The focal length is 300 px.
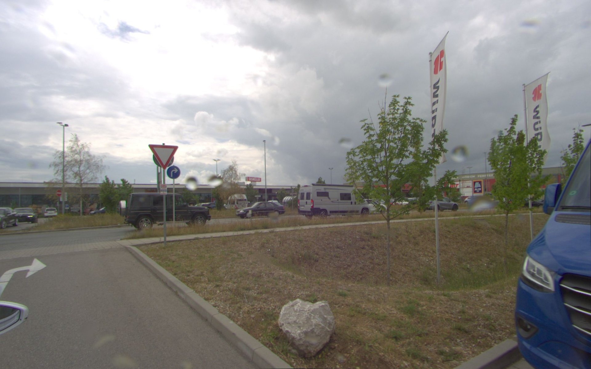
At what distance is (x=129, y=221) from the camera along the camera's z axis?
15.7 m

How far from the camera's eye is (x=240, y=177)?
37.2 metres

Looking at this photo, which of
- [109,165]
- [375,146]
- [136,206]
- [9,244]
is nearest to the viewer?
[375,146]

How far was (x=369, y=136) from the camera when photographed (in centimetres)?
805

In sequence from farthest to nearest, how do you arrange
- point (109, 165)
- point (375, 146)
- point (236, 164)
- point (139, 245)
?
point (236, 164) > point (109, 165) > point (139, 245) > point (375, 146)

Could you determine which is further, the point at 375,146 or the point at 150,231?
the point at 150,231

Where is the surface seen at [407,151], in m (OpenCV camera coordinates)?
(3.09, -1.04, 8.38)

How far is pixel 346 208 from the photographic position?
2300 centimetres

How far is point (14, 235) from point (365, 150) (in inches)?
658

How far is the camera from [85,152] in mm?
30016

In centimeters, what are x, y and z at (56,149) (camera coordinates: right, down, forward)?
(-2228, -364, 2815)

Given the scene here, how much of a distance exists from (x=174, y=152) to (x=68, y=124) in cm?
3368

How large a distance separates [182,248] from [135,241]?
2852 millimetres

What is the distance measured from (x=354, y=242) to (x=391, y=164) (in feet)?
11.7

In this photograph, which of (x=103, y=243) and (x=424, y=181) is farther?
(x=103, y=243)

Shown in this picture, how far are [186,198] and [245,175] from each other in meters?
43.3

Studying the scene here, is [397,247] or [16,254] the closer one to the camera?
[16,254]

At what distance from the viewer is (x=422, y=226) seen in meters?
14.4

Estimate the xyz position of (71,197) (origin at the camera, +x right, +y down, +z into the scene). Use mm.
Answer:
(-22070, 660, 29695)

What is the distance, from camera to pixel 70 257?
7.39 m

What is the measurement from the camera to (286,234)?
36.3 ft

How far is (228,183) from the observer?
36273 mm

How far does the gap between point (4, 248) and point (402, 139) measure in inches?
510
